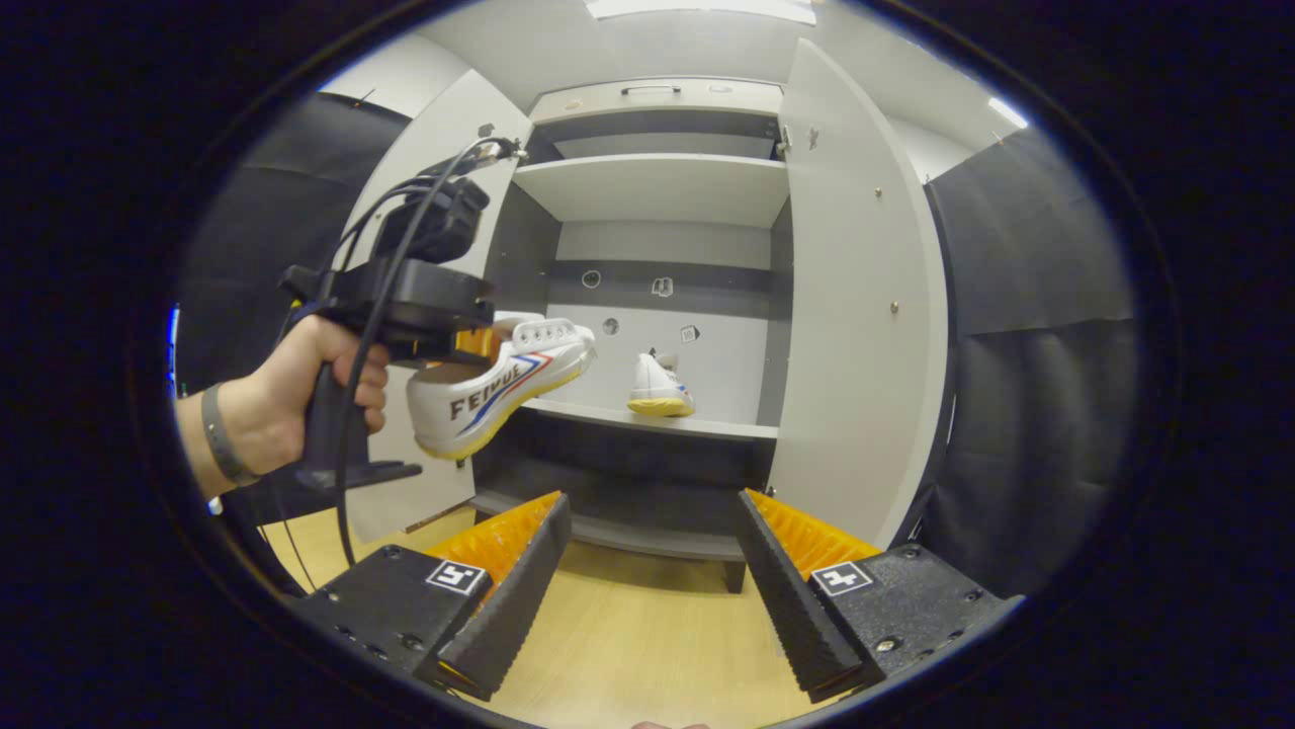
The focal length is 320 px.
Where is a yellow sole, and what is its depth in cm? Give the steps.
Pixel: (660, 407)
Opposite edges: (628, 407), (691, 407)
Size in the image = 691 - 628 = 63 px
True size ~ 8.0 cm
Distance from the camera = focal length * true size / size in the image = 320 * 8.0 / 63 = 40.6 cm
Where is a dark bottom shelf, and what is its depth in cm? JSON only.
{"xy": [627, 527], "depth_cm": 42.8}
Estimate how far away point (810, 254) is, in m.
0.30
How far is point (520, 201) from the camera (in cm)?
51.5
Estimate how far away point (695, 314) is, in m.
0.66
